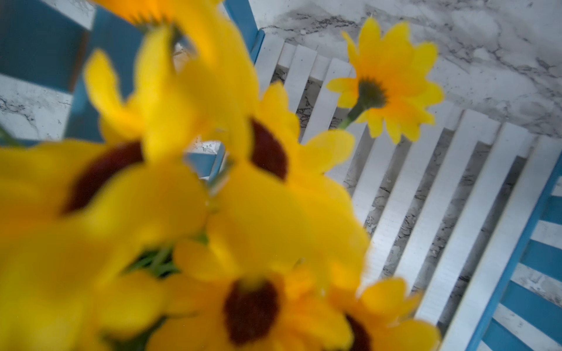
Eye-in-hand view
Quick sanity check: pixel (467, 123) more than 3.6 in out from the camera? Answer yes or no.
Yes

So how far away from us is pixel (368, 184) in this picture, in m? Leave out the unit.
0.186

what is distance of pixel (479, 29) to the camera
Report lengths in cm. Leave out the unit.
18.4

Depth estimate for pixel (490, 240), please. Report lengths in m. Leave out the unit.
0.172

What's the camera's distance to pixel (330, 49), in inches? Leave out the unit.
7.8

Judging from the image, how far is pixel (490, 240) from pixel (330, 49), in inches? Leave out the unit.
8.7

